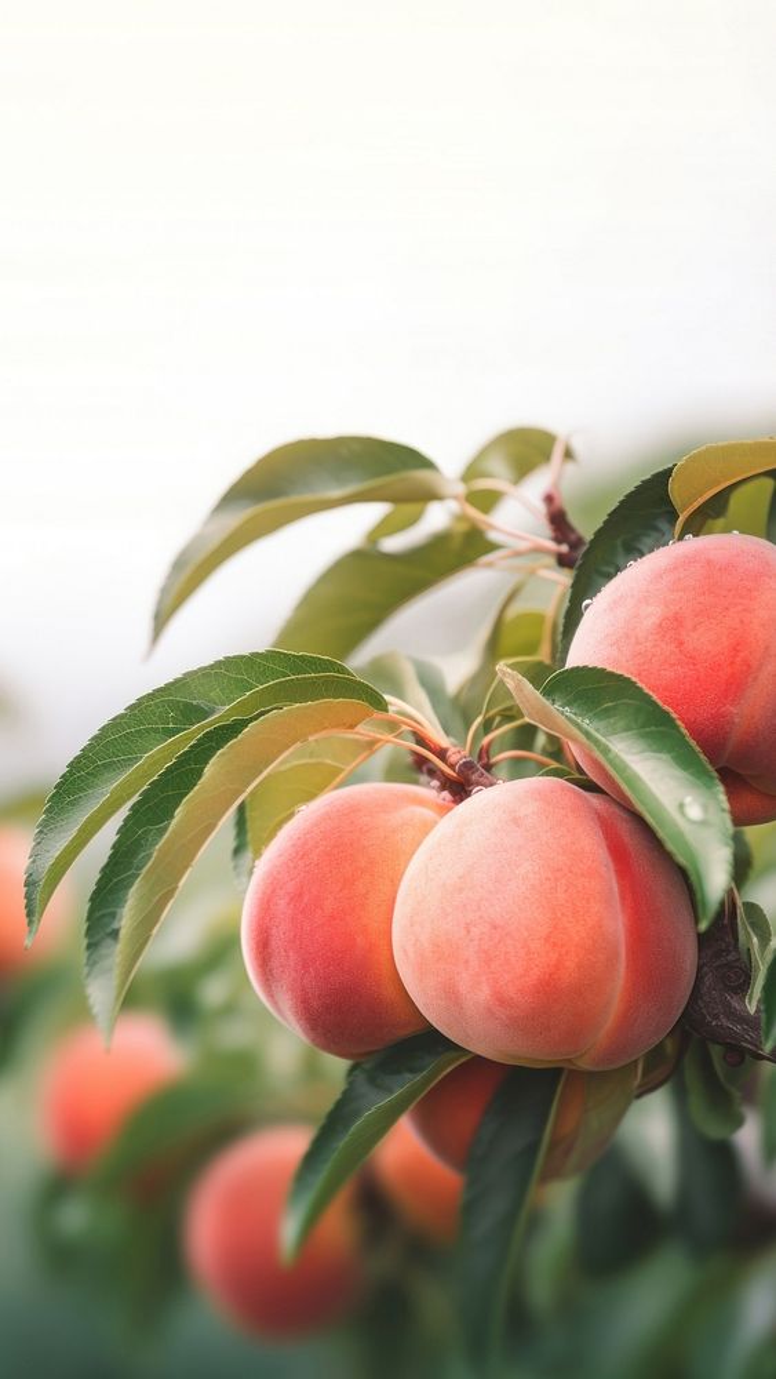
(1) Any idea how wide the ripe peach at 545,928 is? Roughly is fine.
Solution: About 7 cm
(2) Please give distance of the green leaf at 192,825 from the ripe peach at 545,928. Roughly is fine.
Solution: About 9 cm
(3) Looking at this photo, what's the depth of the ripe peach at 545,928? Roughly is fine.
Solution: About 45 cm
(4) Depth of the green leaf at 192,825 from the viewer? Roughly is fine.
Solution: About 48 cm
